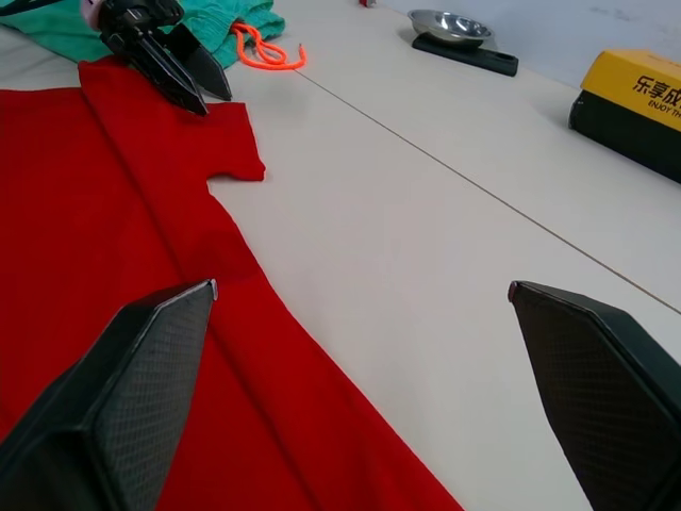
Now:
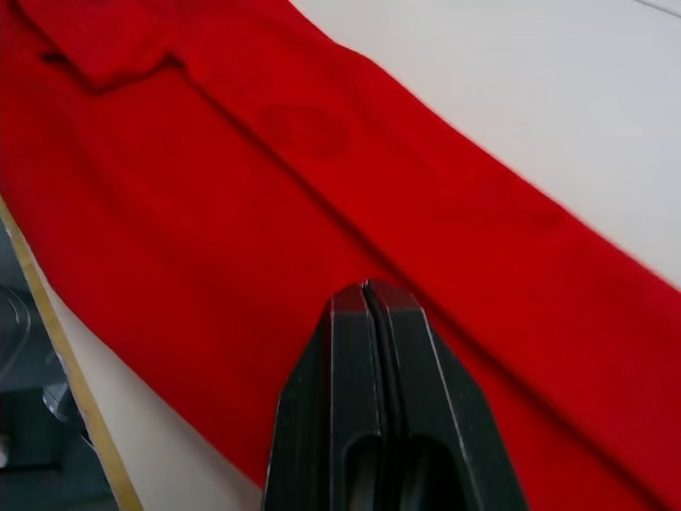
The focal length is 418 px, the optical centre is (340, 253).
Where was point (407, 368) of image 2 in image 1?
on the gripper
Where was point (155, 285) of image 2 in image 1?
out of view
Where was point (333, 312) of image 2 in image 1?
on the gripper
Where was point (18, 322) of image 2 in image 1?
out of view
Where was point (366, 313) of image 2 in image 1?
on the gripper
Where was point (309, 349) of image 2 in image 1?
on the gripper
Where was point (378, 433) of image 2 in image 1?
on the gripper
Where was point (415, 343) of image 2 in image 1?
on the gripper
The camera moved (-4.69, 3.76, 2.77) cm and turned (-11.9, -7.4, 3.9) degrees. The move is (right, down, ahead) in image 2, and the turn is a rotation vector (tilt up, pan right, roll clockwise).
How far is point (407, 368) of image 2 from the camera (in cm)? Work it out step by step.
Same point in image 1: it moves with the camera, so can't triangulate
Estimated depth ≈ 6.2 cm
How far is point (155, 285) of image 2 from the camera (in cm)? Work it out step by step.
Same point in image 1: out of view, so can't triangulate
Estimated depth ≈ 13.2 cm
